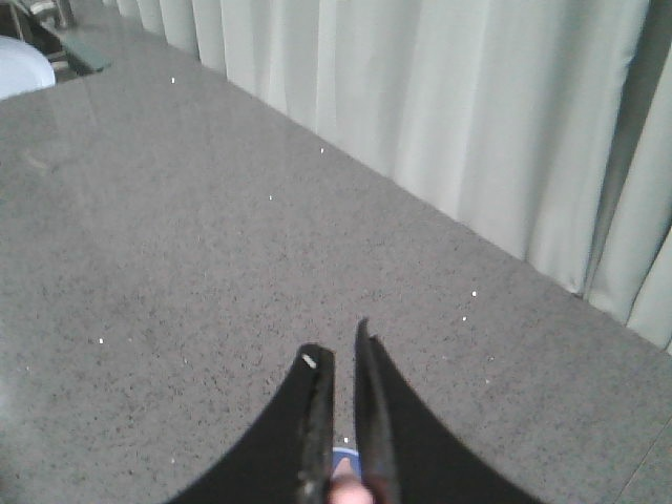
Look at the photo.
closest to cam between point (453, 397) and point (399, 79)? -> Point (453, 397).
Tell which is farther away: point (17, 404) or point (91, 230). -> Point (91, 230).
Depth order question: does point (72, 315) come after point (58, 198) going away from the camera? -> No.
